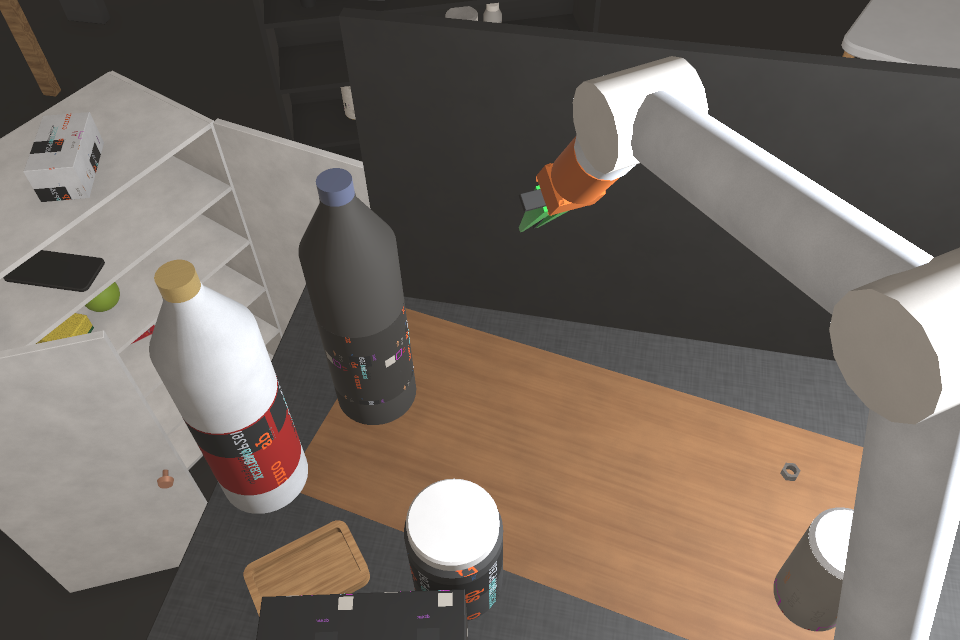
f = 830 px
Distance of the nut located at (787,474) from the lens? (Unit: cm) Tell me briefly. Its depth is about 84.0 centimetres.
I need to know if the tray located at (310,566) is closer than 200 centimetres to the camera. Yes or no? yes
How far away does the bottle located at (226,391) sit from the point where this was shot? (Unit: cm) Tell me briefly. That's 67.1 centimetres.
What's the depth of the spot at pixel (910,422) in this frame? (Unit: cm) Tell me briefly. Close to 38.8 centimetres.
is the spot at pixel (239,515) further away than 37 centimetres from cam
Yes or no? yes
